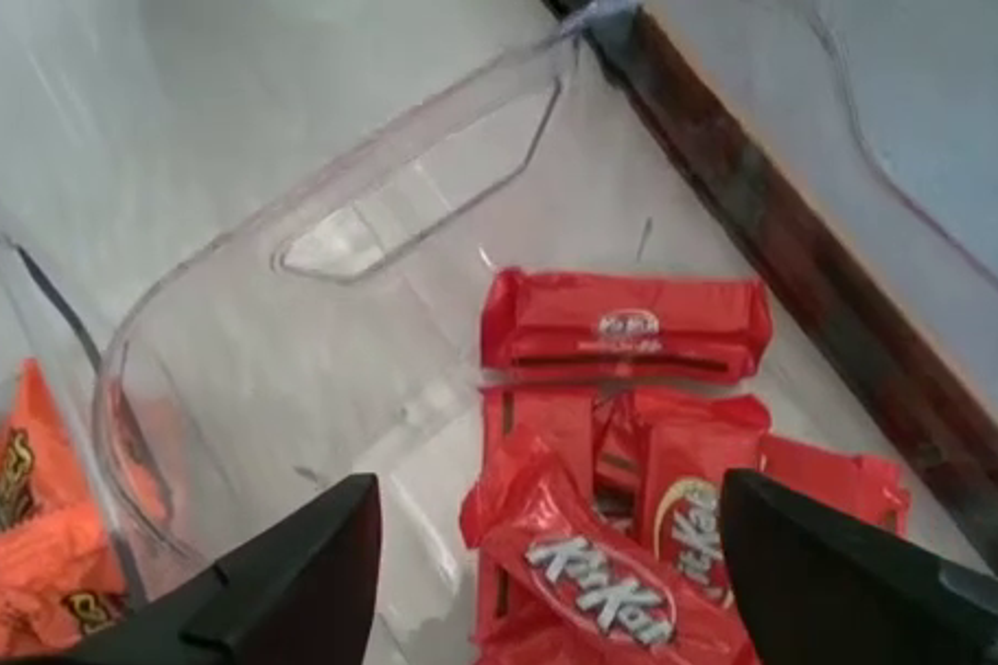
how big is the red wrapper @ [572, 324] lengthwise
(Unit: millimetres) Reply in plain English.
Somewhere around 84 millimetres.
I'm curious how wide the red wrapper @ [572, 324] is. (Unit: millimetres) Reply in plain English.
Close to 29 millimetres.
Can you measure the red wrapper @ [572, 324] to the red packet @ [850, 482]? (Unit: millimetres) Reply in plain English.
That's roughly 89 millimetres.
